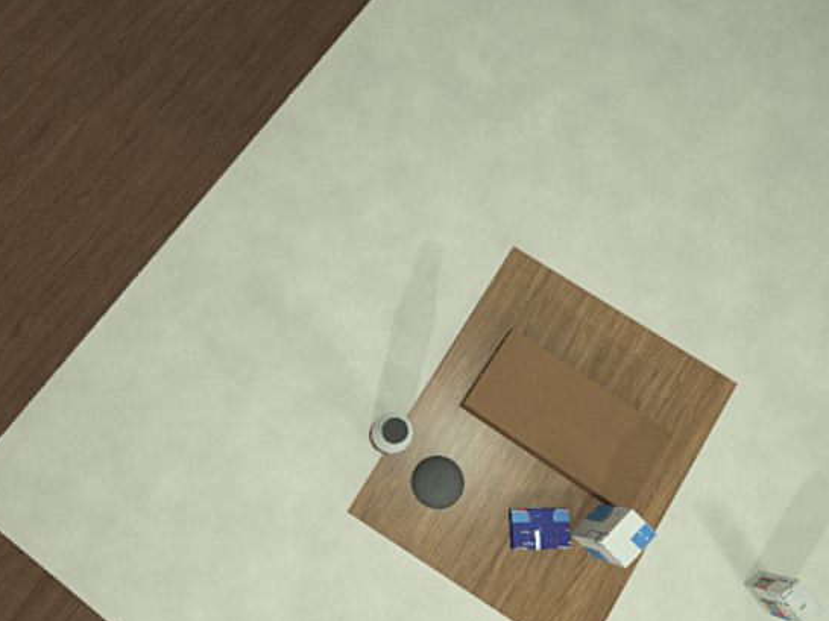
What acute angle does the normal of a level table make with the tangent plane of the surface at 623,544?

90 degrees

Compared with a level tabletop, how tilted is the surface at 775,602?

90 degrees

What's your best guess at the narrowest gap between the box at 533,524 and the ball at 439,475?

69 mm

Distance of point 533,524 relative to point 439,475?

146 mm

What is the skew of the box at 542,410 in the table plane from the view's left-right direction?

33 degrees

